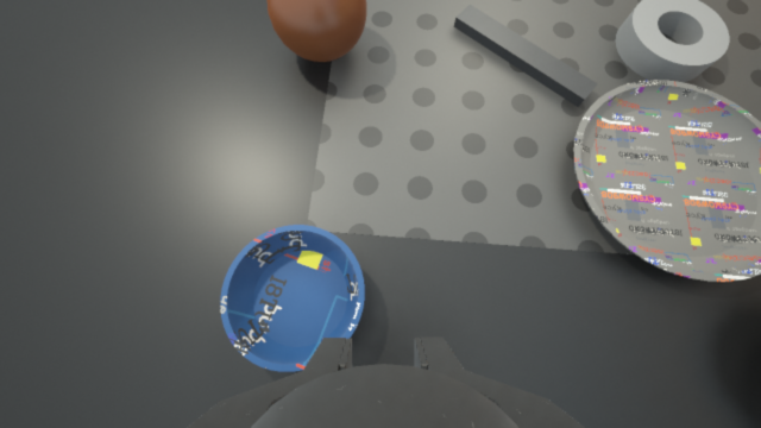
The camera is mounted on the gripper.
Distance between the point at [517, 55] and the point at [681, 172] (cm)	14 cm
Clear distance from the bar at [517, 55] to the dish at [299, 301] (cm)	19 cm
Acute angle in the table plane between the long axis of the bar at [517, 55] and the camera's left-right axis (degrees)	42 deg
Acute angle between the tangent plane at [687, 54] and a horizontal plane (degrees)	0 deg
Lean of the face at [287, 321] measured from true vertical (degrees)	90 deg
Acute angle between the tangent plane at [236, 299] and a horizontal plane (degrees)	73 deg
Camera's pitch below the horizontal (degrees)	71 deg
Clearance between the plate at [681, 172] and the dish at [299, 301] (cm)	14 cm
